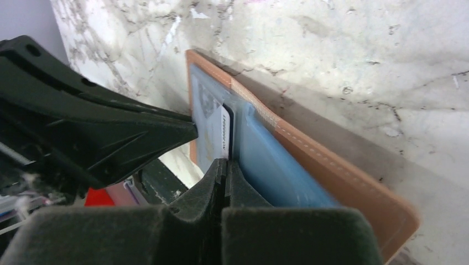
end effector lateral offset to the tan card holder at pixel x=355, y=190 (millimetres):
right: 53
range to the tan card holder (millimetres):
96
